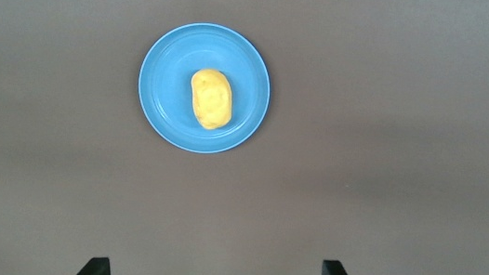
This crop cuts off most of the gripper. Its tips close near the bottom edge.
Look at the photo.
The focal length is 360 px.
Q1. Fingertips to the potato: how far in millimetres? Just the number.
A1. 380

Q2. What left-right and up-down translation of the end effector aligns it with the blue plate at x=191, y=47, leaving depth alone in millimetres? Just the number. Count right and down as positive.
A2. (-63, -150)

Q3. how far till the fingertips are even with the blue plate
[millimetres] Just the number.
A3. 402

